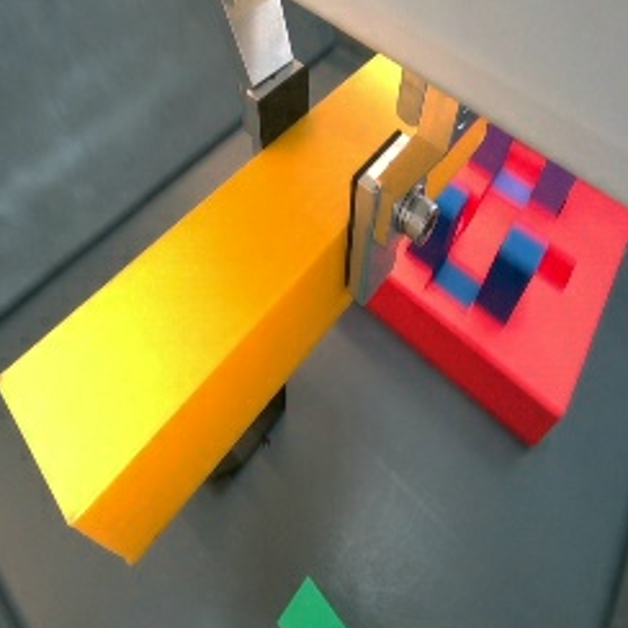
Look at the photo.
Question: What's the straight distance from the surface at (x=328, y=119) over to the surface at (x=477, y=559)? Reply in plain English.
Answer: The 3D distance between the surface at (x=328, y=119) and the surface at (x=477, y=559) comes to 29.6 centimeters.

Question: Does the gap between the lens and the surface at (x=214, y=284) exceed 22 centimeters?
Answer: No

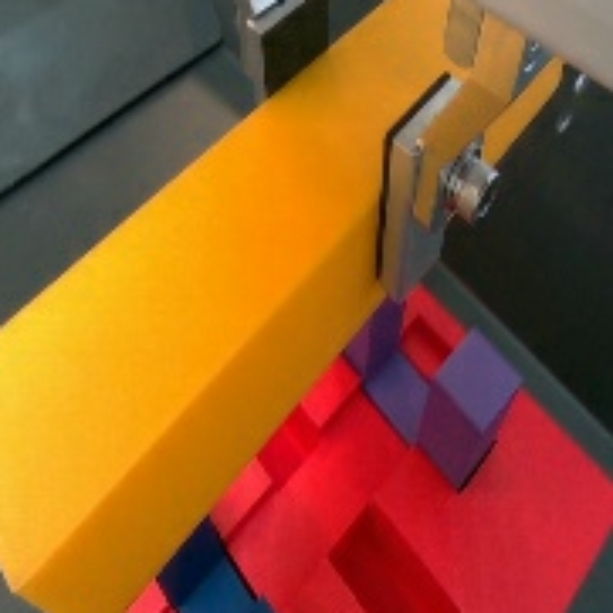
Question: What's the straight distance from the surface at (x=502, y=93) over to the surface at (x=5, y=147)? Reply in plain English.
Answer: The 3D distance between the surface at (x=502, y=93) and the surface at (x=5, y=147) comes to 45.4 centimeters.

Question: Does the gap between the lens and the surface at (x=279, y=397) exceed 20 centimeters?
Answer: No

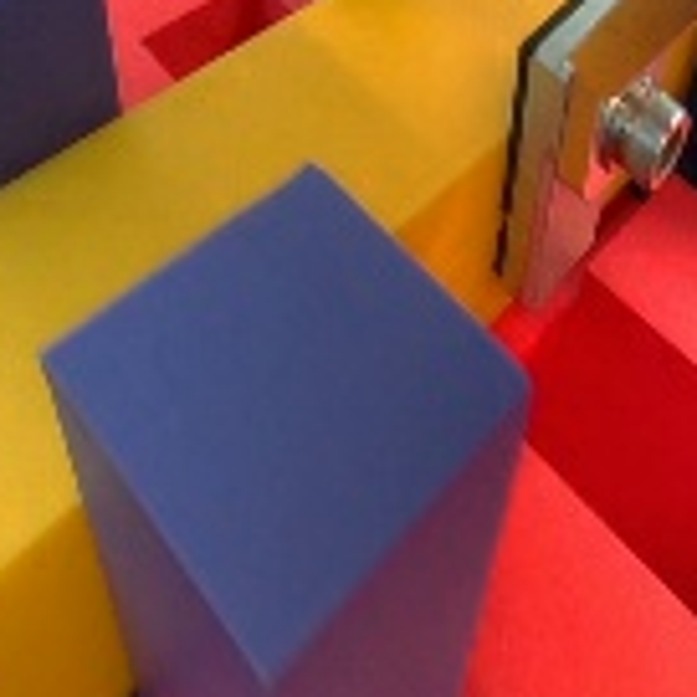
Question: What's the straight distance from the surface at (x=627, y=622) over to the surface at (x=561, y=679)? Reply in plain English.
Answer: The 3D distance between the surface at (x=627, y=622) and the surface at (x=561, y=679) comes to 1.3 centimeters.

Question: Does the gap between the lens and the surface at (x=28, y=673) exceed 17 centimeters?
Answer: No

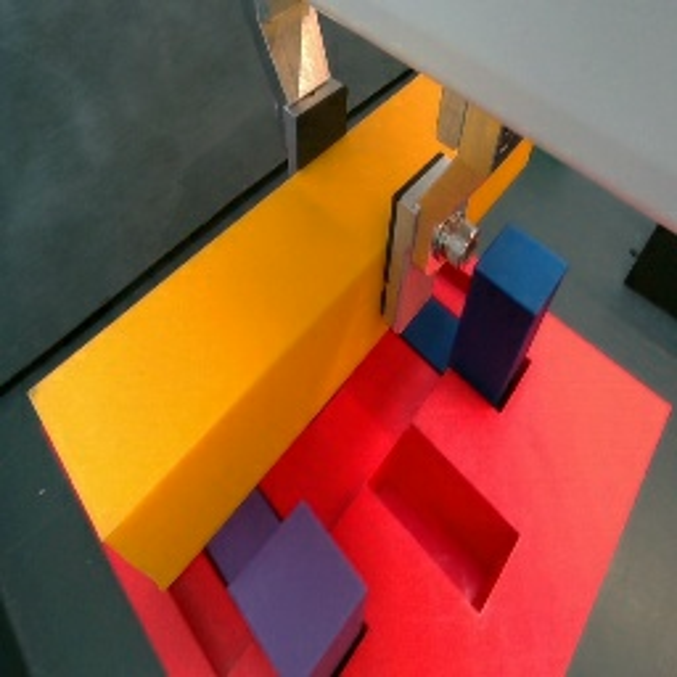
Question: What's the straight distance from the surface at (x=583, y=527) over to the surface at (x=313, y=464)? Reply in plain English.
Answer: The 3D distance between the surface at (x=583, y=527) and the surface at (x=313, y=464) comes to 12.6 centimeters.

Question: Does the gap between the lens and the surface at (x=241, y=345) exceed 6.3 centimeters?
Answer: Yes

